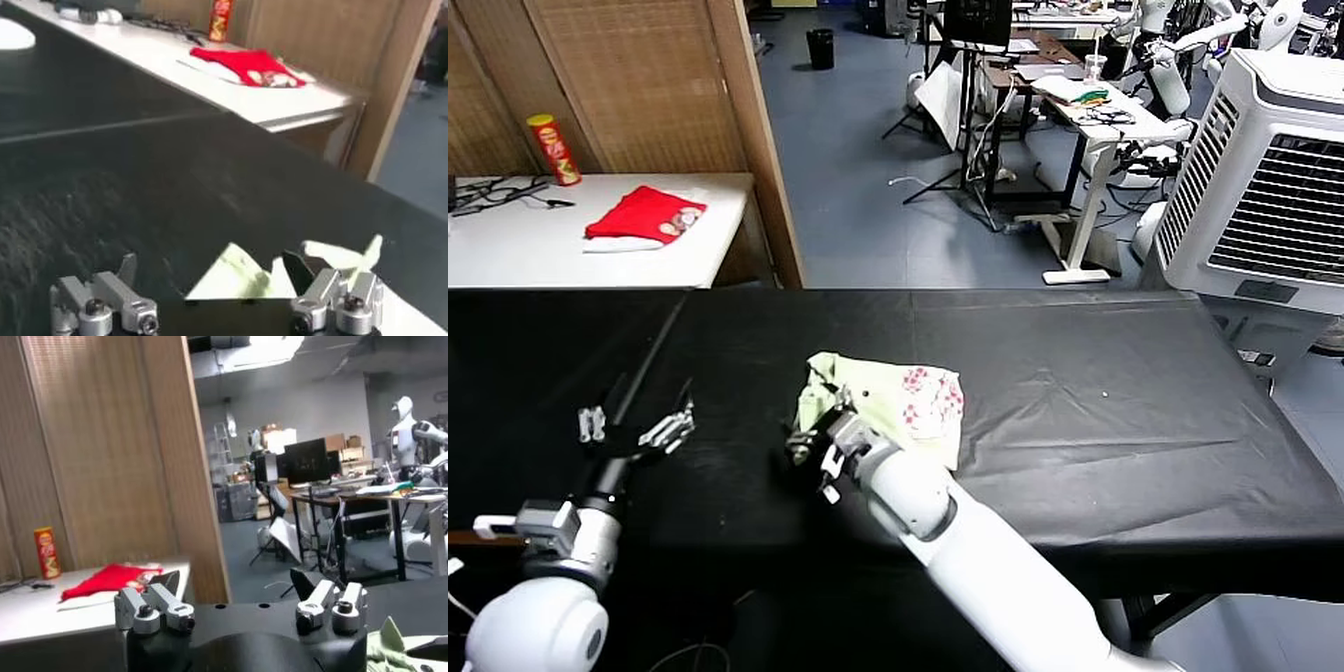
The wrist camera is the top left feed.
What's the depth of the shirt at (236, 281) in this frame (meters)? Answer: Roughly 0.310 meters from the viewpoint.
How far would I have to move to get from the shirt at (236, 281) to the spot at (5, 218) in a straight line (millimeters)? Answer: I get 205 millimeters.
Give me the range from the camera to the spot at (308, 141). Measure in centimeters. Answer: It's 121.3 centimeters away.
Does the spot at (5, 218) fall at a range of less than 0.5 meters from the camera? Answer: yes
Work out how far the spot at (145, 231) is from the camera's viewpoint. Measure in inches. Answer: 14.0 inches or so.
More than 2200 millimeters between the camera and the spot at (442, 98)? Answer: yes
